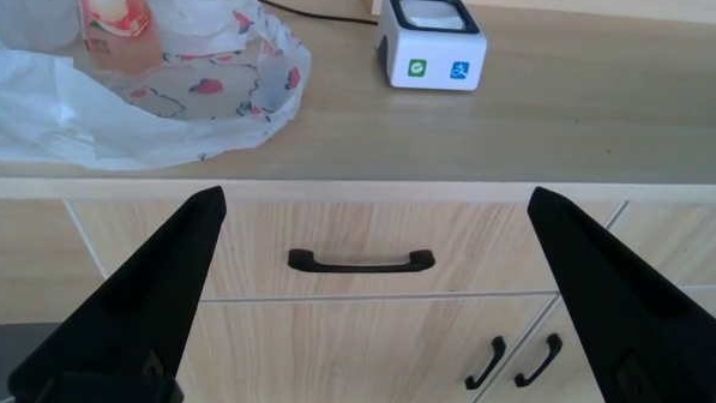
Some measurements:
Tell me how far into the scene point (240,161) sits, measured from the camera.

28.2 cm

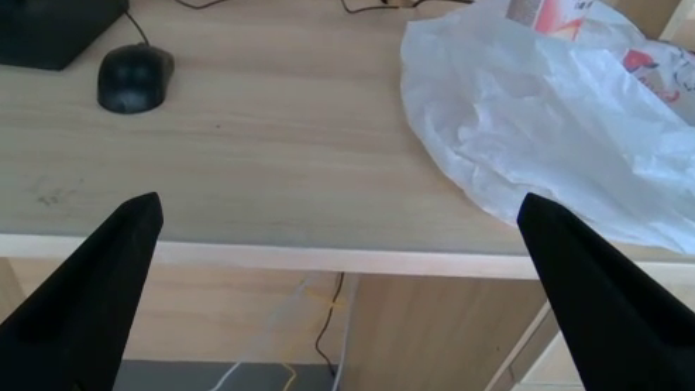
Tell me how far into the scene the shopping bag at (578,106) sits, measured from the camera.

25.6 cm

